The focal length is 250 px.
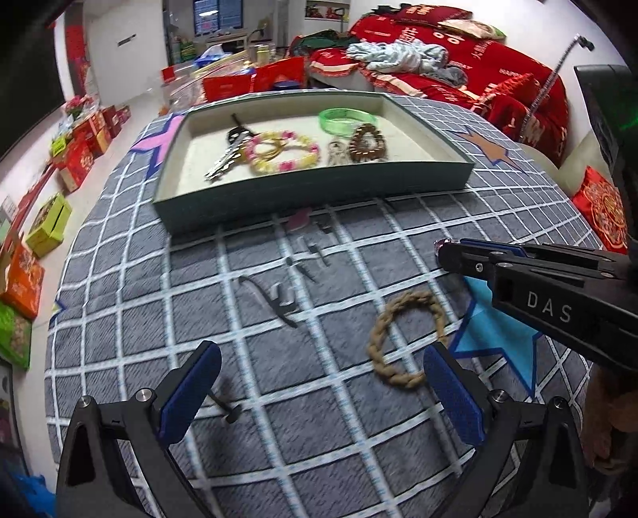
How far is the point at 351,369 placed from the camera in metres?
0.122

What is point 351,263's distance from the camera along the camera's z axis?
0.523 ft

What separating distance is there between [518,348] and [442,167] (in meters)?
0.164

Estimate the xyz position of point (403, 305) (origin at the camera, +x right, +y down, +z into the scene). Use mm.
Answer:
(49, 20, 143)

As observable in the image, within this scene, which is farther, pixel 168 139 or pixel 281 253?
pixel 168 139

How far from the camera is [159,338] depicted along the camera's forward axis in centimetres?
12.2

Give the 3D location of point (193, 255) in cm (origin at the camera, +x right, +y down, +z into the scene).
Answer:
(-9.0, -1.2, 15.6)

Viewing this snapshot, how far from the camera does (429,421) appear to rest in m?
0.106

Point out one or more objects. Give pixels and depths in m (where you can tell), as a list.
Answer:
- grid-patterned counter [191, 319]: 0.131 m
- jewelled ring [442, 243]
- tray [311, 191]: 0.175 m
- braided bracelet [407, 339]

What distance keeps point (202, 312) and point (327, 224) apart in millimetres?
106

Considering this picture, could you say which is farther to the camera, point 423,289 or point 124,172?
point 124,172

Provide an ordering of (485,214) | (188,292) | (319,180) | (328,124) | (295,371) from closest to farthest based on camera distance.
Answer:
(295,371) → (188,292) → (319,180) → (485,214) → (328,124)

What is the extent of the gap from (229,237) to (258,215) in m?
0.029

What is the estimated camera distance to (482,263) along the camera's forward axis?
112mm

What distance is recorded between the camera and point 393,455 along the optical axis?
0.097 metres

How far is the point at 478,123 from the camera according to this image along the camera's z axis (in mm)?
401

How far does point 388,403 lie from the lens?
4.43 inches

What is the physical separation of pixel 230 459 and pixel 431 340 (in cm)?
13.0
